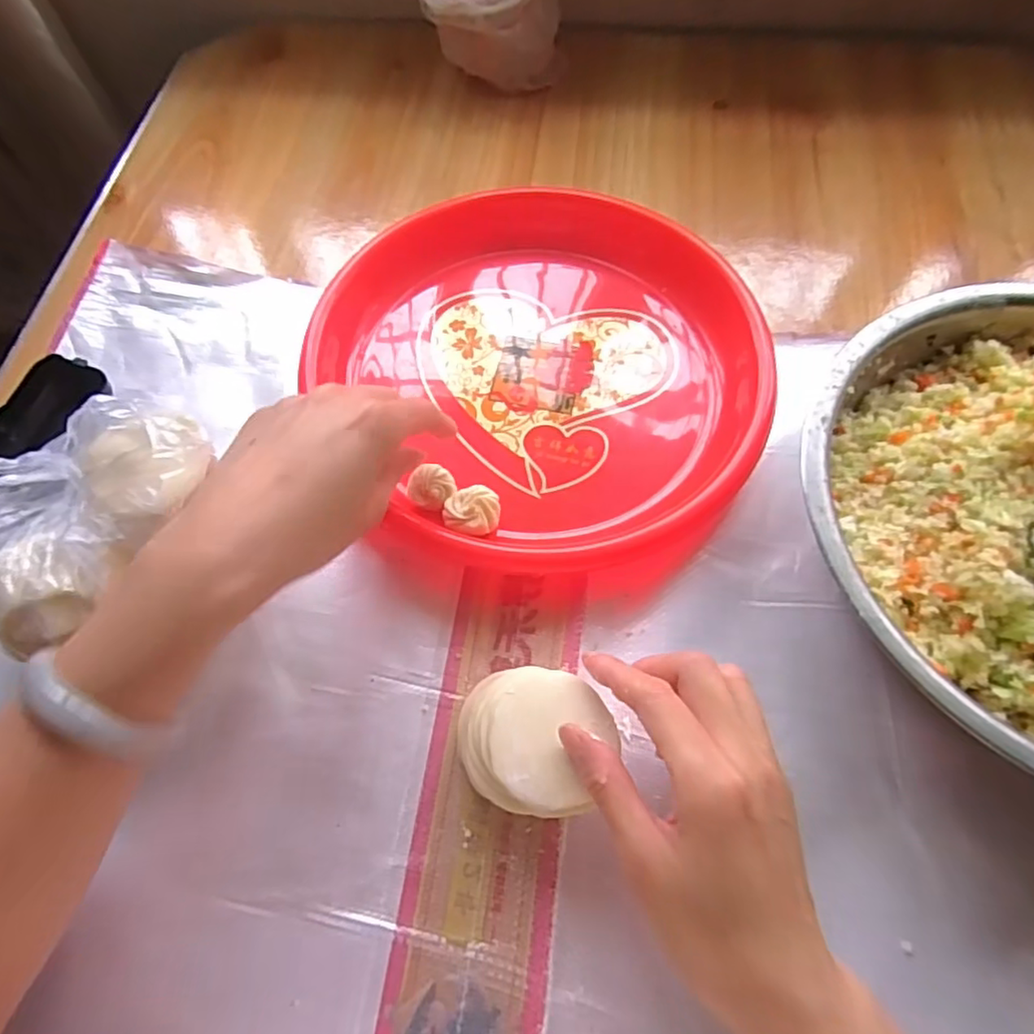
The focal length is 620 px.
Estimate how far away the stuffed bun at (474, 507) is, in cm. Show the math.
Edge pixels: (441, 511), (500, 511)
True size ≈ 3.6 cm
Apparent size = 500 - 441 = 59 px
Depth = focal length · true size / apparent size = 620 · 3.6 / 59 = 37.8 cm
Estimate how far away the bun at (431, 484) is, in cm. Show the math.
Edge pixels: (411, 471), (447, 499)
True size ≈ 2.8 cm
Apparent size = √((447 - 411)² + (499 - 471)²) = 46 px
Depth = focal length · true size / apparent size = 620 · 2.8 / 46 = 37.7 cm
